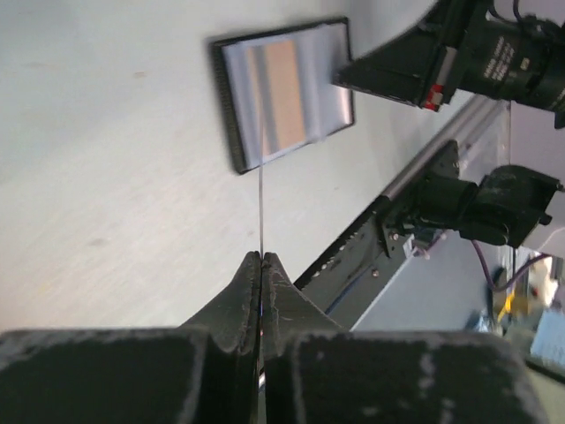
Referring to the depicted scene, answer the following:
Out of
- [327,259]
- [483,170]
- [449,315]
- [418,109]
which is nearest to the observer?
[327,259]

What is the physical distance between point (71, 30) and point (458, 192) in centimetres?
44.0

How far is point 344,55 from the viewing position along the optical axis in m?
0.374

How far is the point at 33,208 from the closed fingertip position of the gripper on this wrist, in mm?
161

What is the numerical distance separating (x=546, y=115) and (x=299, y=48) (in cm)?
55.4

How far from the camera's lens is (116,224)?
258 millimetres

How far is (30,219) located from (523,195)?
1.524 feet

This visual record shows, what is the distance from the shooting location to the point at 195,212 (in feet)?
0.988

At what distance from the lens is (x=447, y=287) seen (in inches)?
27.23

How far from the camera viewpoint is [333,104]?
0.374m

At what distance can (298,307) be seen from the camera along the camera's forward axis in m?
0.089

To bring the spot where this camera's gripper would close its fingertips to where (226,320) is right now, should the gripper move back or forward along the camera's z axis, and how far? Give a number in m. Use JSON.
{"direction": "back", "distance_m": 0.069}

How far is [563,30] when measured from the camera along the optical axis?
282mm

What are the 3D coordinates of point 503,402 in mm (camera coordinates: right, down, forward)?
(17, 15, 30)

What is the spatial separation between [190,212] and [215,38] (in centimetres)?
13.2

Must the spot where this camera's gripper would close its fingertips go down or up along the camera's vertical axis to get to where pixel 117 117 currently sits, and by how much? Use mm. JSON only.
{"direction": "up", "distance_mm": 81}

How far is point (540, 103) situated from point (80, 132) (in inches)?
13.65

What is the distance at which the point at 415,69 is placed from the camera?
1.075 ft

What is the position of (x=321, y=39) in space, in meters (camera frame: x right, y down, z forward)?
(0.035, -0.158, 0.348)

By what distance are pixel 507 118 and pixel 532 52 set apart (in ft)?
1.503

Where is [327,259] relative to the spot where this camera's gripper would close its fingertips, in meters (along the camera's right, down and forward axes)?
(0.058, 0.035, 0.283)

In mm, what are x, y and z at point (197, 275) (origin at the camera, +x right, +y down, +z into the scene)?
(-72, 53, 316)

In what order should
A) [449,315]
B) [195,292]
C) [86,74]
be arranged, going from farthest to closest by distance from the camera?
[449,315], [195,292], [86,74]

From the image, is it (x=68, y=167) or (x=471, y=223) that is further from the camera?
(x=471, y=223)

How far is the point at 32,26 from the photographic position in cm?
20.1

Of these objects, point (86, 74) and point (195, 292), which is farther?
point (195, 292)

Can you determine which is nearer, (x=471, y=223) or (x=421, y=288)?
(x=471, y=223)
